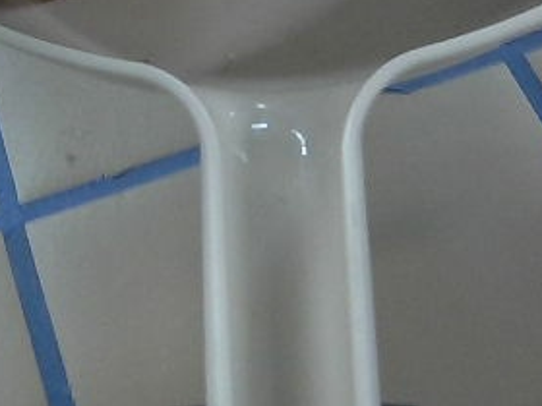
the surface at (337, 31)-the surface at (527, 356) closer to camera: The surface at (337, 31).
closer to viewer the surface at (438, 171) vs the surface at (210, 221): The surface at (210, 221).
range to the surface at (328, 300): 0.15 m.
